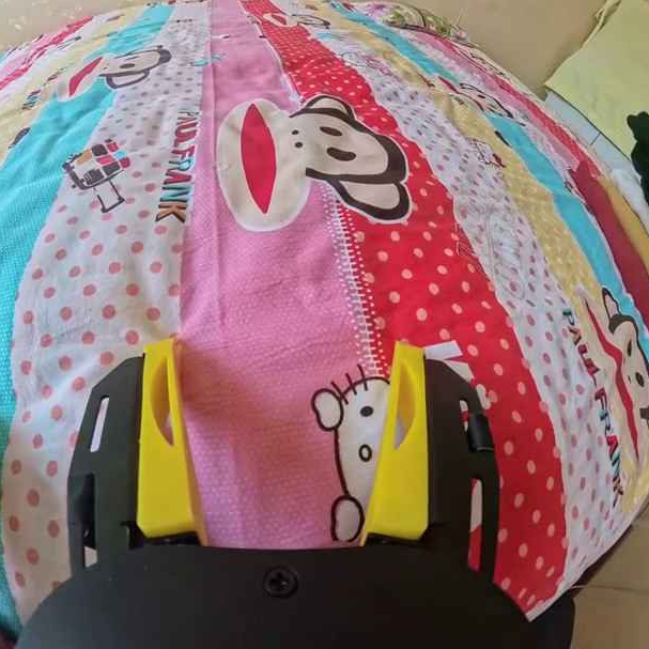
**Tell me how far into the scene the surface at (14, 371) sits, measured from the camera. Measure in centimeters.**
The camera sees the surface at (14, 371) at a depth of 10.4 centimeters.

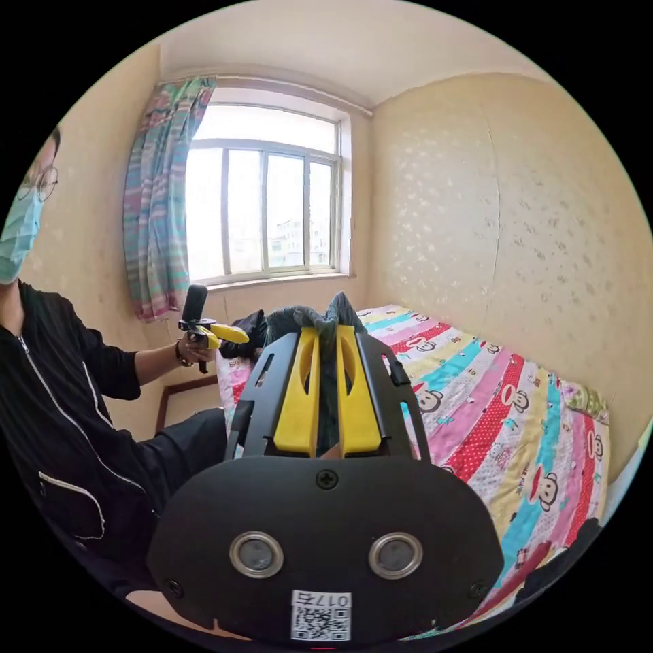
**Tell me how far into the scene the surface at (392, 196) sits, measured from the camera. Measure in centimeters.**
The camera sees the surface at (392, 196) at a depth of 148.6 centimeters.

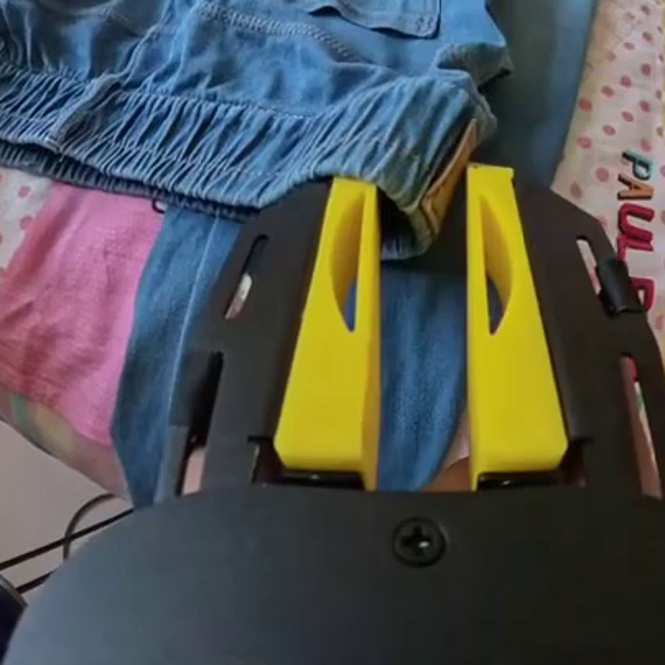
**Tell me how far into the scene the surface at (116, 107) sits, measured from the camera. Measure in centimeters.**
The camera sees the surface at (116, 107) at a depth of 21.6 centimeters.

